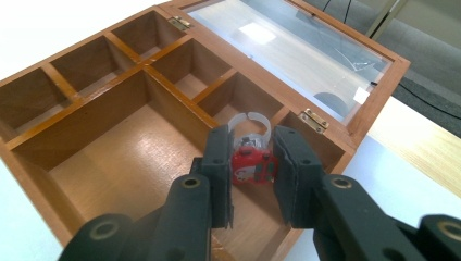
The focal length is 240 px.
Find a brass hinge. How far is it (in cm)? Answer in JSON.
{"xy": [312, 120], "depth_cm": 21.0}
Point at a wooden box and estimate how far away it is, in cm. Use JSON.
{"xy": [112, 109], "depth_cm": 22.3}
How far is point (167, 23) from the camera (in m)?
0.26
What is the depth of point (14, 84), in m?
0.20
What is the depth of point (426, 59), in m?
1.43
